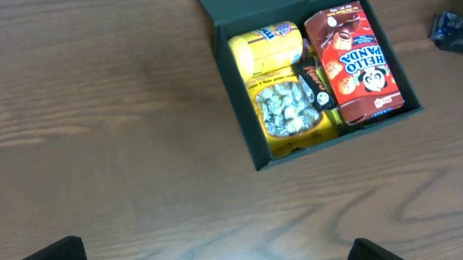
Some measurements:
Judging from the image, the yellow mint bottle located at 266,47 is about 9 cm long.
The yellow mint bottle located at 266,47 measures 5 cm across.
